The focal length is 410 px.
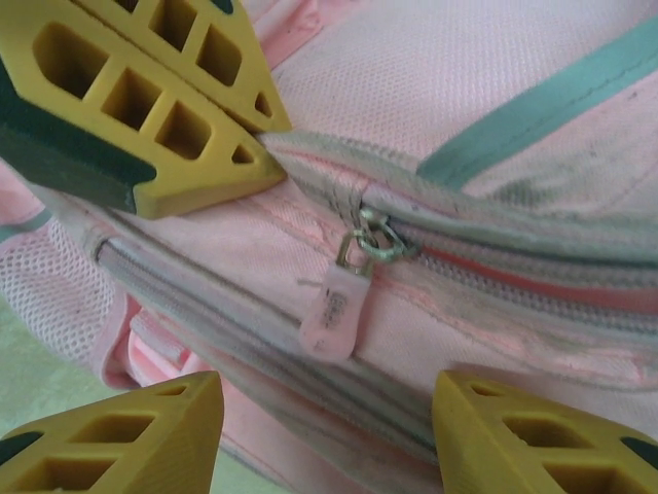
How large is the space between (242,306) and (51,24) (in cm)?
7.1

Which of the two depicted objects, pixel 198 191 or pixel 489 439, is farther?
pixel 198 191

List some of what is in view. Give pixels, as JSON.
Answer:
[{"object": "bag", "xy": [494, 83]}]

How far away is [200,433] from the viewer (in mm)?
81

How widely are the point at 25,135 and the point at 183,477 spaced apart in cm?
6.5

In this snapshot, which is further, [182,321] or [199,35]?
[182,321]

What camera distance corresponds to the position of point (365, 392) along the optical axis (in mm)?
101

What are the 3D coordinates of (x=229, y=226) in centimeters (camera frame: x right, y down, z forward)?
(-2.6, -0.5, 10.8)

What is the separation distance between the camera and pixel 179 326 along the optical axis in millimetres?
116

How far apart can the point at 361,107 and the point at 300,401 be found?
0.085 meters

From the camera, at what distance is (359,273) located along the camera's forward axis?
93mm

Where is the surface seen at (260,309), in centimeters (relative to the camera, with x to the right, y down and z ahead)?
(-1.7, 1.7, 10.5)

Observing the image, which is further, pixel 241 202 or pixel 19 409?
pixel 19 409

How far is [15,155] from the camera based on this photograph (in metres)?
0.072

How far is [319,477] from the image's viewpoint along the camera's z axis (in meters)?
0.114

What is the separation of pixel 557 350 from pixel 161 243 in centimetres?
10.2

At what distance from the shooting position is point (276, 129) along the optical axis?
0.101 m

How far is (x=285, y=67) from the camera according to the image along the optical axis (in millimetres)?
134
